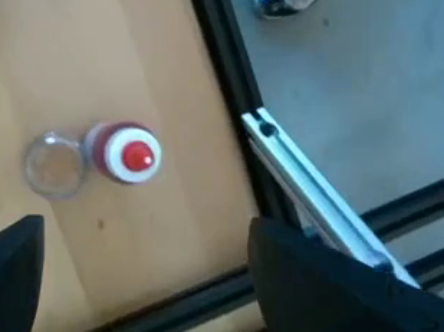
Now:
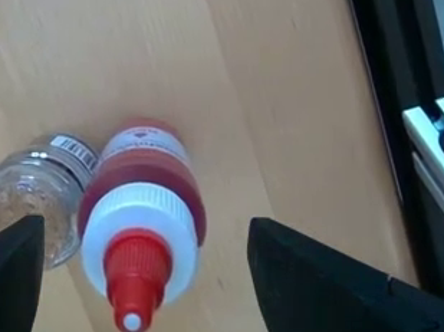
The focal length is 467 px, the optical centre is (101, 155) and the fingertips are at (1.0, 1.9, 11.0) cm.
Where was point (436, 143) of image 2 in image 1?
[258, 130]
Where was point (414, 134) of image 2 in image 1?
[248, 127]
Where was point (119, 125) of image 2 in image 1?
[90, 123]
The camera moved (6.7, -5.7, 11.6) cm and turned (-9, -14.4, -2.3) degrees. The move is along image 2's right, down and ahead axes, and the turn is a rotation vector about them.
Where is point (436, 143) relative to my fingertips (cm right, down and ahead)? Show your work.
In image 1: (258, 130)
Lens distortion: small
Corrected for the turn = (258, 130) rotated by (9, 14.4, 2.3) degrees = (412, 56)
Parallax in y = 56 - 143 = -87 px
Pixels from centre = 56 - 155 = -99 px
Depth = (focal length * move down - pixels from centre * move ahead) / parallax = (467 * (-5.7) - (-99) * 11.6) / (-87) = (-2661.9 - (-1148.4)) / (-87) = -1513.5 / (-87) = 17.4 cm
Right of the camera = (x - centre x) * depth / focal length = (436 - 101) * 17.4 / 467 = 12.5 cm
Down from the camera = (y - centre y) * depth / focal length = (143 - 155) * 17.4 / 467 = -0.4 cm
From the fingertips = (right, down, depth) - fingertips = (12.5, -0.4, 17.4) - (1.0, 1.9, 11.0) = (11.5, -2.3, 6.4) cm
Between the fingers? no
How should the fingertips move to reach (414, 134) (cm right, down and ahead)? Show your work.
In image 1: (248, 127)
Lens distortion: small
Corrected for the turn = (248, 127) rotated by (9, 14.4, 2.3) degrees = (400, 53)
Parallax in y = 53 - 134 = -81 px
Pixels from centre = 53 - 155 = -102 px
Depth = (focal length * move down - pixels from centre * move ahead) / parallax = (467 * (-5.7) - (-102) * 11.6) / (-81) = (-2661.9 - (-1183.2)) / (-81) = -1478.7 / (-81) = 18.3 cm
Right of the camera = (x - centre x) * depth / focal length = (414 - 101) * 18.3 / 467 = 12.3 cm
Down from the camera = (y - centre y) * depth / focal length = (134 - 155) * 18.3 / 467 = -0.8 cm
From the fingertips = (right, down, depth) - fingertips = (12.3, -0.8, 18.3) - (1.0, 1.9, 11.0) = (11.3, -2.7, 7.3) cm
Between the fingers? no
